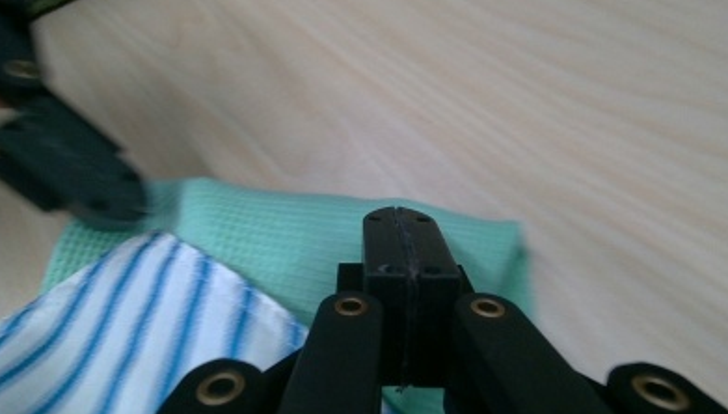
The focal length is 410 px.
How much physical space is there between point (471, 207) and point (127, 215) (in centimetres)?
11.6

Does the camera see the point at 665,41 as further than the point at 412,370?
Yes

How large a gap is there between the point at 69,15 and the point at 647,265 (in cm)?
31.4

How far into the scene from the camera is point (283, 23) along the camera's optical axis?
21.0cm

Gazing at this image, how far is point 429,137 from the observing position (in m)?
0.164

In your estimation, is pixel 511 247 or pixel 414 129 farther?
pixel 414 129

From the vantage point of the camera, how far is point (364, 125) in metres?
0.170

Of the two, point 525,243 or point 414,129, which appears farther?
point 414,129

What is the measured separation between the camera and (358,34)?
0.199 metres

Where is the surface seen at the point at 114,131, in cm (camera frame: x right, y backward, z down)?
(-11.5, -18.3, -3.5)

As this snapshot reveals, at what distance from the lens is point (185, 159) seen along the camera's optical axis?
0.170m

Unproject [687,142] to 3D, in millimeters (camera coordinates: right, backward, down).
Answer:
(120, -152, -24)

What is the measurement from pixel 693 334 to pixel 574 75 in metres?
0.108

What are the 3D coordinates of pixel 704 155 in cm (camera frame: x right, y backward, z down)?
(12.3, -14.8, -1.9)

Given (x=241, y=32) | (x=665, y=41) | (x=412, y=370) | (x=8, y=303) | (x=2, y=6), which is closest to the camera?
(x=412, y=370)

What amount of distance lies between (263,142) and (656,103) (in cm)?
15.9

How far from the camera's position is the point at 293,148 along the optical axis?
0.549 feet

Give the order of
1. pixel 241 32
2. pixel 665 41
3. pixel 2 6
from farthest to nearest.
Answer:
pixel 241 32
pixel 665 41
pixel 2 6

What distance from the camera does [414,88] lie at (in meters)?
0.178

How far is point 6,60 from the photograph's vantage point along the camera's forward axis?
109mm

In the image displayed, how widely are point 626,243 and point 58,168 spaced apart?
17.8 cm

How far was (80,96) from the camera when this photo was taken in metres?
0.198

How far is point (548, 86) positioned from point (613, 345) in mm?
105
